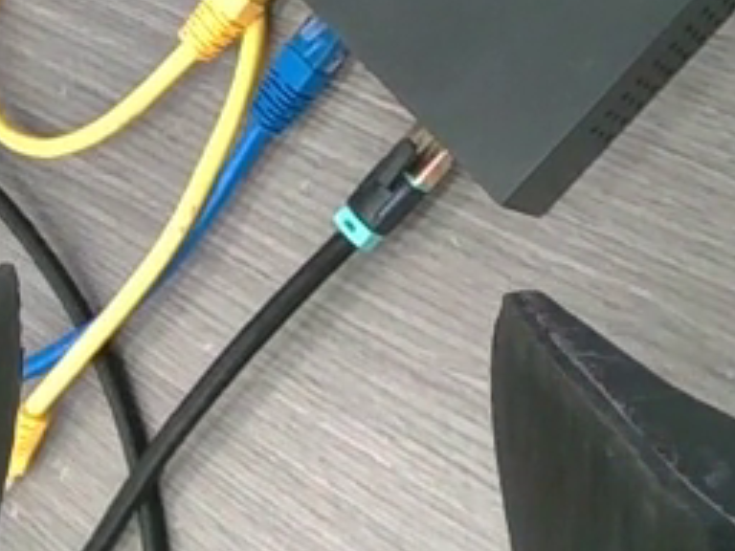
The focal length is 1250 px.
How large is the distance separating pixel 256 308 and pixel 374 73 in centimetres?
7.7

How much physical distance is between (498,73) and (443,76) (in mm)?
13

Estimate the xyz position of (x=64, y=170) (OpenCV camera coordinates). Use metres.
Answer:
(-0.093, -0.032, 0.373)

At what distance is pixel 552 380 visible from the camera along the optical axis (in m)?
0.116

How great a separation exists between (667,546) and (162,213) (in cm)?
28.3

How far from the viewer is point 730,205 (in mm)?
280

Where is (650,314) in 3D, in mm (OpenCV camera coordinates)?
(63, 8, 287)

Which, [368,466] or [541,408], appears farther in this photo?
[368,466]

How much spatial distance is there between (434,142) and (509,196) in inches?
0.89

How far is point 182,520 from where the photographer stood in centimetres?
34.4

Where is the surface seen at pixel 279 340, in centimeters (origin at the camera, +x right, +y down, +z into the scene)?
(-2.4, 1.7, 33.3)

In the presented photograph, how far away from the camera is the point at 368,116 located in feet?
1.065

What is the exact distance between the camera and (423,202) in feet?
1.035

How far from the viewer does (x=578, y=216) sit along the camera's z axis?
297mm

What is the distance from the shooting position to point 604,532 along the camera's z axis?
0.101 metres

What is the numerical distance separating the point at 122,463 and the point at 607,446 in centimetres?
27.4

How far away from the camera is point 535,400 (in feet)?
0.404

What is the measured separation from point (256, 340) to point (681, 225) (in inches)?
4.24

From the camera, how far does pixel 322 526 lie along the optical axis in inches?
12.73
